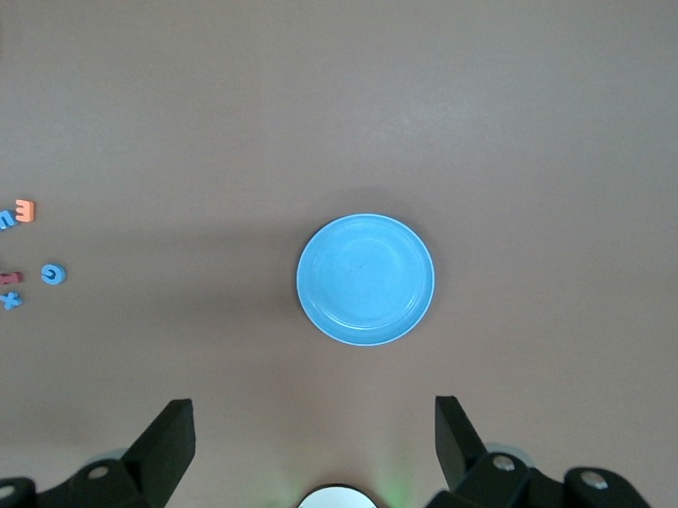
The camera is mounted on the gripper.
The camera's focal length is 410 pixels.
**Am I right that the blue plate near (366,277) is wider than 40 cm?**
No

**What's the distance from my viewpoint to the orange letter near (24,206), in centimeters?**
59.5 cm

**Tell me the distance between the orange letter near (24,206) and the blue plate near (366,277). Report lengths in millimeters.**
511 mm

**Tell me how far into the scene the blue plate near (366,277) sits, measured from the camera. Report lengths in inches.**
23.7 in

